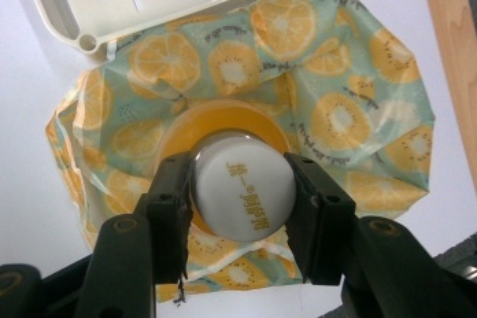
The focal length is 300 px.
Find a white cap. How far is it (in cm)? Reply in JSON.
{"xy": [244, 184], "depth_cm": 9.0}
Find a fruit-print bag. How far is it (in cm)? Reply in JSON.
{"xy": [302, 58], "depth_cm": 23.1}
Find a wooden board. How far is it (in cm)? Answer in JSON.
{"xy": [451, 17], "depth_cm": 33.5}
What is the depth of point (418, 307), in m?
0.049
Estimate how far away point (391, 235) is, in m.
0.067
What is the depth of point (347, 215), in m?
0.076
